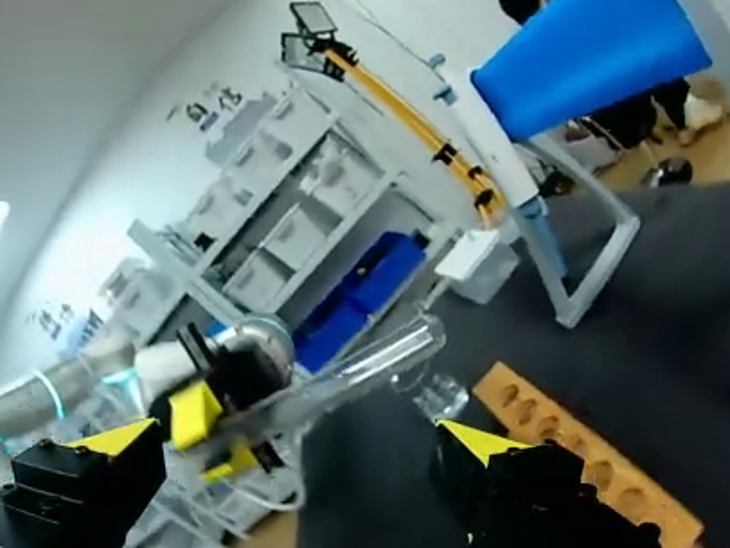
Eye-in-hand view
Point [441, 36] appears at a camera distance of 2.35 m.
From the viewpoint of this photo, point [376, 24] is 2.25 m away.
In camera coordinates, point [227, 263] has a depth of 2.24 m.
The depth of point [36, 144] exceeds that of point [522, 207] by 1.20 m.
